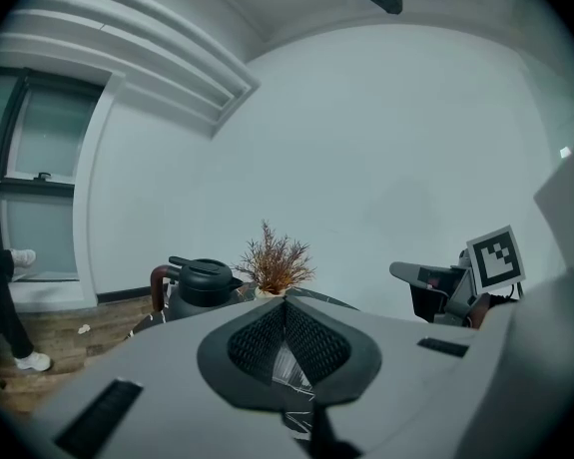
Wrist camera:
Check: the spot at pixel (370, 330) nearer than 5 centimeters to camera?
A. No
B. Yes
A
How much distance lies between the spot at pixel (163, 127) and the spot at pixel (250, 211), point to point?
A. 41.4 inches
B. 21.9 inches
A
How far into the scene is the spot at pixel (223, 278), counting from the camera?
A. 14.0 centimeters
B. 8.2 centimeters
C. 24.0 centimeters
C
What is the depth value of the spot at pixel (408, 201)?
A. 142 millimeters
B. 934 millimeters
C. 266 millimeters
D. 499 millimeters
D
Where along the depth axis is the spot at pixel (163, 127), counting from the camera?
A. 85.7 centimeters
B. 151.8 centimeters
A
